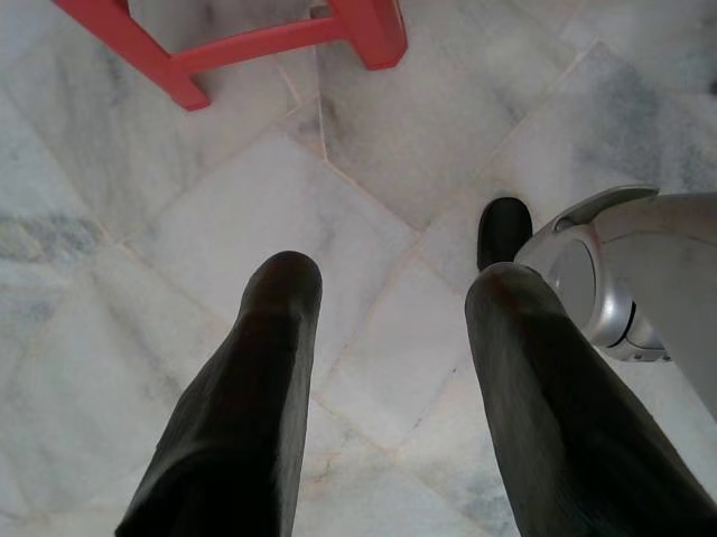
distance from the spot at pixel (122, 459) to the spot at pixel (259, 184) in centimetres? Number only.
51.2
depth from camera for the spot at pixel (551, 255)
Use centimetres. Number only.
33.1
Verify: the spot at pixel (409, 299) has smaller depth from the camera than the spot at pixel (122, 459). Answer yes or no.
yes
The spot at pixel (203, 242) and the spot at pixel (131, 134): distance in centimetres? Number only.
19.5
